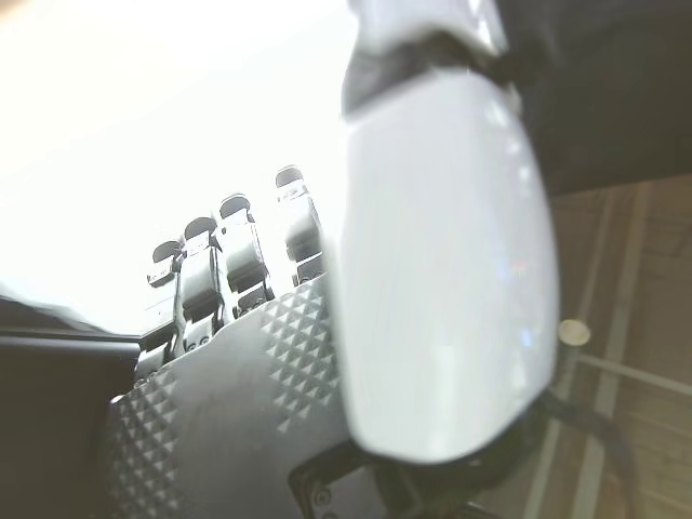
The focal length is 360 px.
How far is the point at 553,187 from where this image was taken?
0.99 m

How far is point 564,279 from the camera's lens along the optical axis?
7.652 ft
